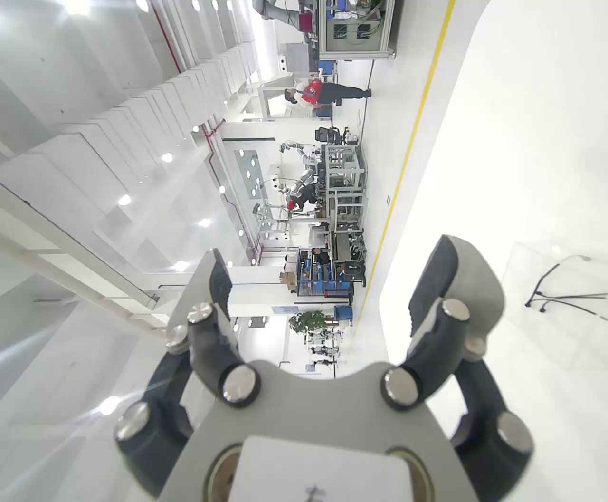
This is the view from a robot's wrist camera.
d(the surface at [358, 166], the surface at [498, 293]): 446 cm.
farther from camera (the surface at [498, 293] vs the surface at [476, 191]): The surface at [476, 191].
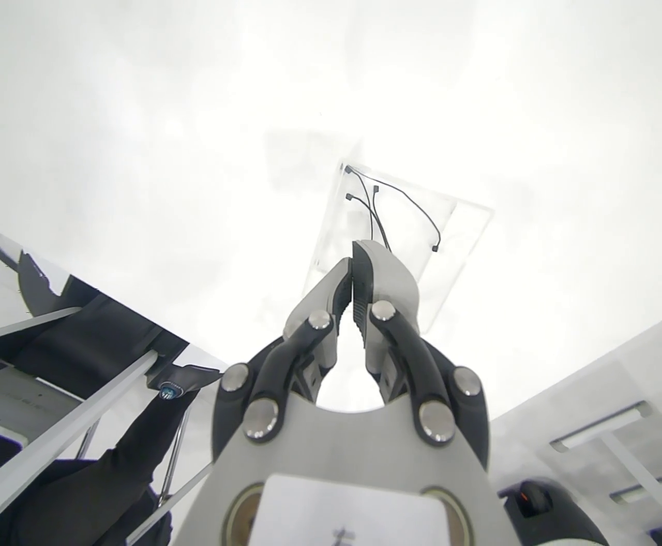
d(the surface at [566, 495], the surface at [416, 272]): 222 cm.
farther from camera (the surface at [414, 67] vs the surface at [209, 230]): The surface at [209, 230].
